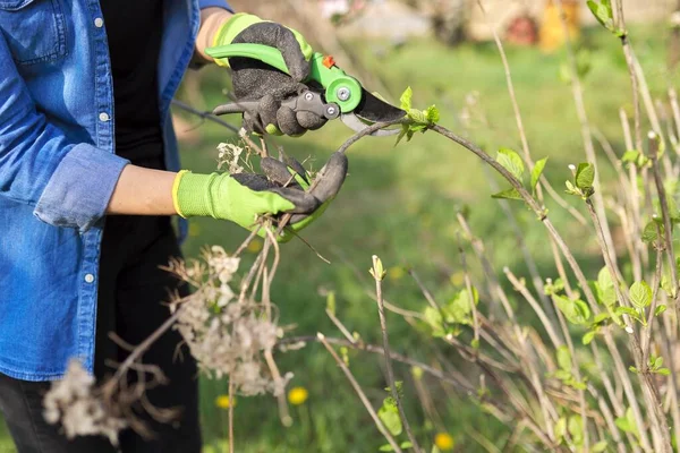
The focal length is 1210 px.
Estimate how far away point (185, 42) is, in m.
1.43
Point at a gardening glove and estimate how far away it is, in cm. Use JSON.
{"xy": [261, 194], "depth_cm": 111.2}
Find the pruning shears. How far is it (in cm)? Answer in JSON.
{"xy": [312, 101], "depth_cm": 126.9}
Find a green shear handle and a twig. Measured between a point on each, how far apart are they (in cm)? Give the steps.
Green shear handle: pixel (317, 73), depth ≈ 130.0 cm
Twig: pixel (393, 356), depth ≈ 140.1 cm
Offset in the image plane ≈ 32.6 cm
Depth offset = 140.1 - 130.0 = 10.1 cm
Distance = √(offset in the image plane² + depth offset²) = √(32.6² + 10.1²) = 34.1 cm
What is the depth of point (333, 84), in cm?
126.9
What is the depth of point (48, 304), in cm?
133.1
